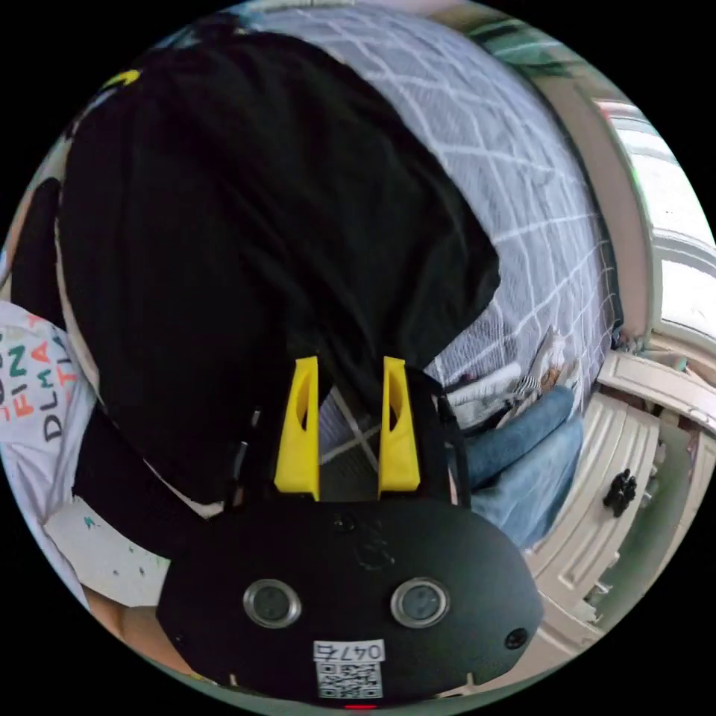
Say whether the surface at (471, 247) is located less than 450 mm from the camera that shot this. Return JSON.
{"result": true}
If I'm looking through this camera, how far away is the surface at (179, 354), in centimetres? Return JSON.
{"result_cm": 16.4}
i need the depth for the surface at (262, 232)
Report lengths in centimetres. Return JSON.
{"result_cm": 16.9}
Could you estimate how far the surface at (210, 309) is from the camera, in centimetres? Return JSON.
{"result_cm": 16.9}
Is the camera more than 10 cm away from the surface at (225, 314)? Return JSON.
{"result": true}
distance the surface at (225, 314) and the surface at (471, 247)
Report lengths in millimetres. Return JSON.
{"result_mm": 330}
